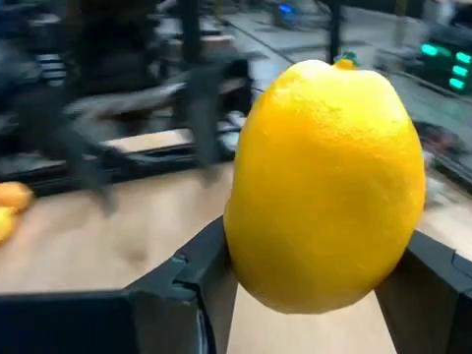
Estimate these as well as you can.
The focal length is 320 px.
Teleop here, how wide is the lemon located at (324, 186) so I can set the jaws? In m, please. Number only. 0.046
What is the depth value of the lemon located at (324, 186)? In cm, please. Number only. 6.9
